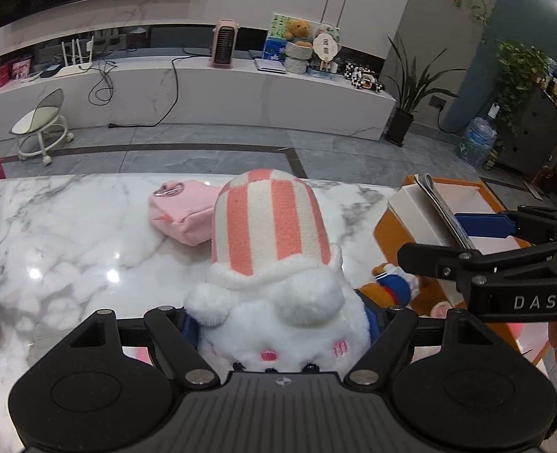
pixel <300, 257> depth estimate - 100 mm
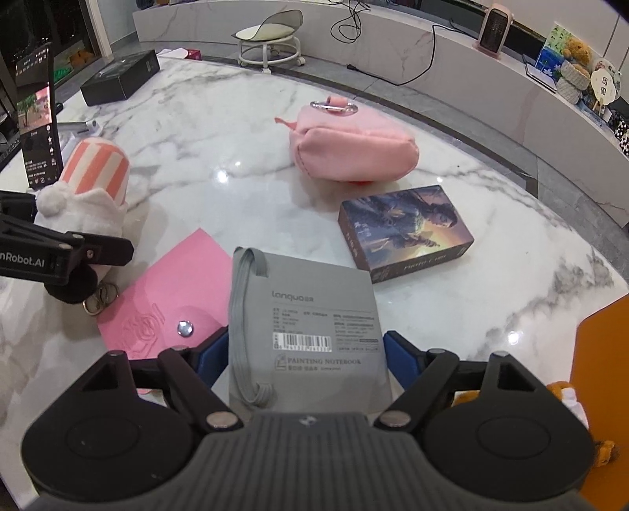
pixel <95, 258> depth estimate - 147 mm
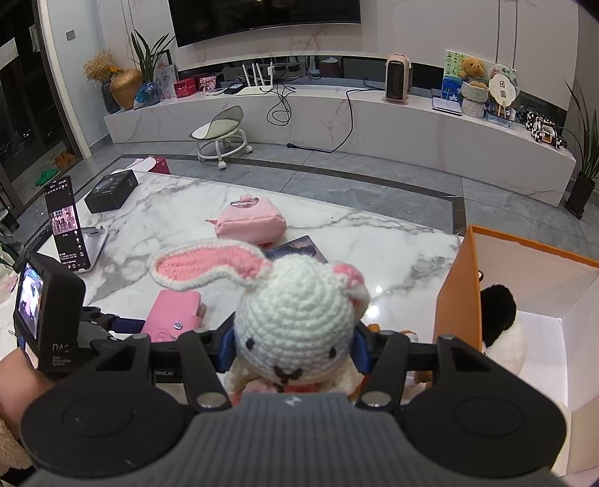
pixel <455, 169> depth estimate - 1191 mm
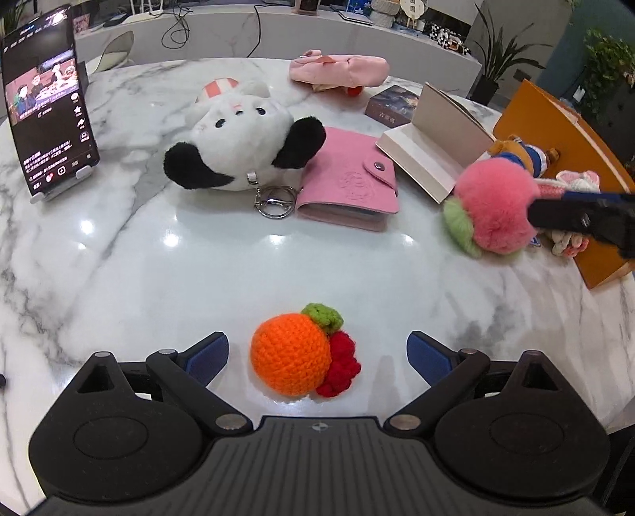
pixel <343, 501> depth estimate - 39 mm
